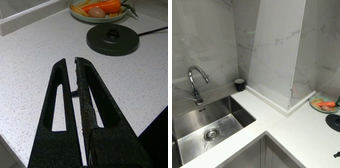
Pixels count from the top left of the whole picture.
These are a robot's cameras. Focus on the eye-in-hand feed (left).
Work out how far the counter @ x=9, y=59 is from the camera's viewpoint.
A. 108.6 cm
B. 50.7 cm
-> B.
From where this photo was taken, how far away is the point at x=116, y=57?
A. 53.1 cm
B. 77.4 cm
-> A.
Give the depth of the base disc @ x=112, y=39 relative to the camera.
A. 101.9 cm
B. 55.6 cm
-> B.
